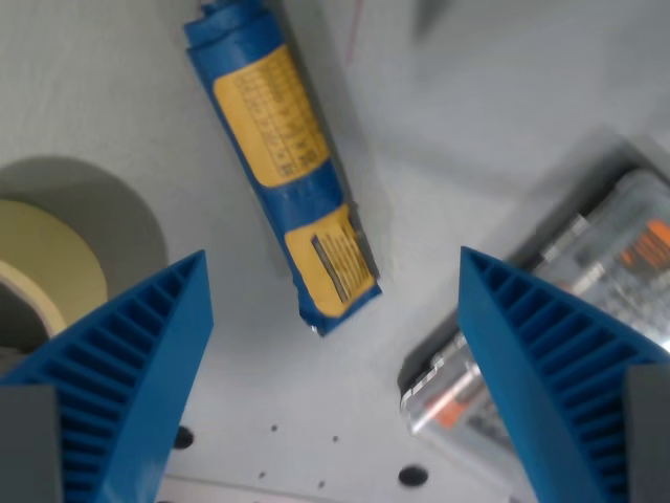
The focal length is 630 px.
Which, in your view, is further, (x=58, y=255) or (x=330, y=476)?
(x=330, y=476)

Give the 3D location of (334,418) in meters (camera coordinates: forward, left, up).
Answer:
(0.360, 0.002, -0.091)

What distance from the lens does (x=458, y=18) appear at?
0.267 m

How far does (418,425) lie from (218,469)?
0.409 ft

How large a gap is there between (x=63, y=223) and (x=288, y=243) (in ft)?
0.366

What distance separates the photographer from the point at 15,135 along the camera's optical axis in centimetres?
28.5

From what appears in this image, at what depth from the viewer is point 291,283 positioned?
0.321 meters

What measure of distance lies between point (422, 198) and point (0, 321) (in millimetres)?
223

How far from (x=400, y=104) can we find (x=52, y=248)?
16.9 centimetres

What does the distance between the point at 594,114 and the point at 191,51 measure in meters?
0.177

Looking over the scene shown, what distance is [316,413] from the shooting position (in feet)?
1.174

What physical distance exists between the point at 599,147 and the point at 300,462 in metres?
0.237

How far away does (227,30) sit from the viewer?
0.789 ft

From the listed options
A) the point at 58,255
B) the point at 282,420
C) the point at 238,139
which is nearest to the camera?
the point at 238,139

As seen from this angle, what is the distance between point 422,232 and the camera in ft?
1.016

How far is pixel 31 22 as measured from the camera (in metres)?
0.264

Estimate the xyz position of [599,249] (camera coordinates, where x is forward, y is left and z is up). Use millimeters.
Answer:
(295, -121, 4)

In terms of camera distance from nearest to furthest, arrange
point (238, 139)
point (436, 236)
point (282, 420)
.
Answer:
point (238, 139), point (436, 236), point (282, 420)

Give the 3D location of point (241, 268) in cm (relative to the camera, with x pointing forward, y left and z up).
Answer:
(31.6, 4.9, -0.5)

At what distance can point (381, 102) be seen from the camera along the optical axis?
0.924ft

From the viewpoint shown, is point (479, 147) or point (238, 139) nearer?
point (238, 139)

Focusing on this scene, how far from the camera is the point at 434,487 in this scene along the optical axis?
385 mm
